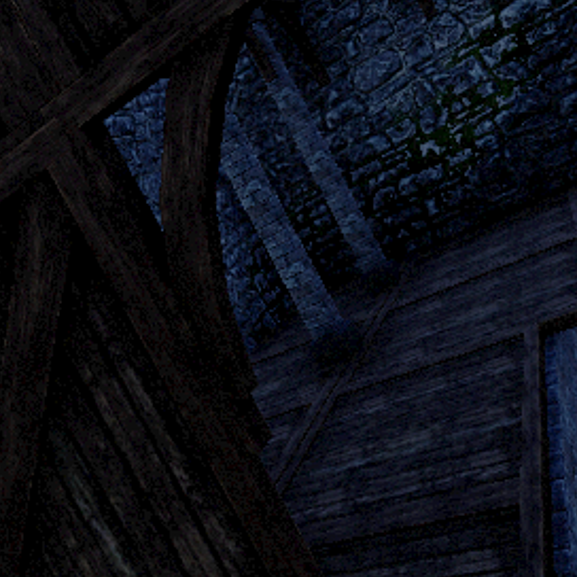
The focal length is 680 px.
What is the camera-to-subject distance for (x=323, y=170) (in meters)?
12.1

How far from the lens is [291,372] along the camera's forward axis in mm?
9964

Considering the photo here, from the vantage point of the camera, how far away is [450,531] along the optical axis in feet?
14.8

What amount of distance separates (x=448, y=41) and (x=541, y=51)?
1.58 meters

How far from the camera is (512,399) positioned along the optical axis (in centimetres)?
592

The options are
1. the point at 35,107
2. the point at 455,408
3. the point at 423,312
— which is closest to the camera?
the point at 35,107

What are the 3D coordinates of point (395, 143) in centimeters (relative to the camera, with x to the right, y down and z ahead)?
(202, -289, 1415)

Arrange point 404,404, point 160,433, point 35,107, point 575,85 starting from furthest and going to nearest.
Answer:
point 575,85 > point 404,404 > point 160,433 > point 35,107

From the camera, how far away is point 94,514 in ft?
11.4

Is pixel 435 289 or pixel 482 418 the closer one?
pixel 482 418

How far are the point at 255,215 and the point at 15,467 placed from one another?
6063 millimetres

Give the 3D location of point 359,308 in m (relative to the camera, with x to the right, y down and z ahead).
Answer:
(1.12, 0.34, 11.86)

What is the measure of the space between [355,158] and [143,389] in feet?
39.1

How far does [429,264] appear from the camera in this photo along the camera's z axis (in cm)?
1269

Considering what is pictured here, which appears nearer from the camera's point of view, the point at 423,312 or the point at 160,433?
the point at 160,433

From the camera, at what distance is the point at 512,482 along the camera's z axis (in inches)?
184

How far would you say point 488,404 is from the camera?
238 inches

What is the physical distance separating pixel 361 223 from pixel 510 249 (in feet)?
8.05

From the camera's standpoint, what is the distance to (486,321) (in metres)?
8.16

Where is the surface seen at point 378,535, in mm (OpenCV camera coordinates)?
(579, 1680, 4781)

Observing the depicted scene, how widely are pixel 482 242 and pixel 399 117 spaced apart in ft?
10.8

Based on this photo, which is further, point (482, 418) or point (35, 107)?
point (482, 418)

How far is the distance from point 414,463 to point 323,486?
0.82 metres
